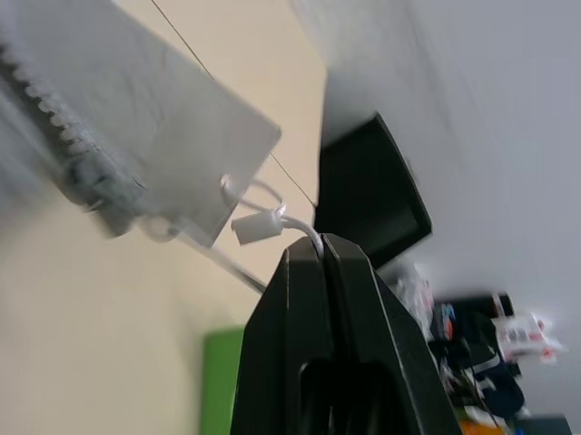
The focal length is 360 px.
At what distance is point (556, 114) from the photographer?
0.813 meters

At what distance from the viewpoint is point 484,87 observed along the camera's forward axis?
31.33 inches

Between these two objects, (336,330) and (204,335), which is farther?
(204,335)

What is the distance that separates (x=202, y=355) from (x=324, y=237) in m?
0.179

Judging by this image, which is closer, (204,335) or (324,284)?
(324,284)

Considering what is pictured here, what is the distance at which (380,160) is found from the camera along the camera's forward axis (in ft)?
2.761

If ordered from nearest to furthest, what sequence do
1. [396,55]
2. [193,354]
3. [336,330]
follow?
1. [336,330]
2. [193,354]
3. [396,55]

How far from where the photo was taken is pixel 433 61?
30.47 inches

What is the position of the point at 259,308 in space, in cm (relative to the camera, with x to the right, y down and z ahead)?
(-0.5, 1.7, 6.8)

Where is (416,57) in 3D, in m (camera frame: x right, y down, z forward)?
(0.283, -0.348, 0.772)

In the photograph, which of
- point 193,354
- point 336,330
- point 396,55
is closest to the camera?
point 336,330

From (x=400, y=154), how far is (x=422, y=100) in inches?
5.40

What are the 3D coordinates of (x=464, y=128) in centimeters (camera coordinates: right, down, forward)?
(42.5, -21.2, 84.6)

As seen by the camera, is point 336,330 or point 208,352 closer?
point 336,330

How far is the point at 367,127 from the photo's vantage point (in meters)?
0.817

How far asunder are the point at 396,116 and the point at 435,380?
86.1 centimetres

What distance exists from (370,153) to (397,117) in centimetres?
11.0

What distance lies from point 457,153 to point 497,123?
0.107 meters

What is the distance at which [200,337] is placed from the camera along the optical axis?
23.5 cm

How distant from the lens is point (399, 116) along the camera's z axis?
0.842 m

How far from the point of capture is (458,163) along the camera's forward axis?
0.900m

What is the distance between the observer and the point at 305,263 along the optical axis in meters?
0.076

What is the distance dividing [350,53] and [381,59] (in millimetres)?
69
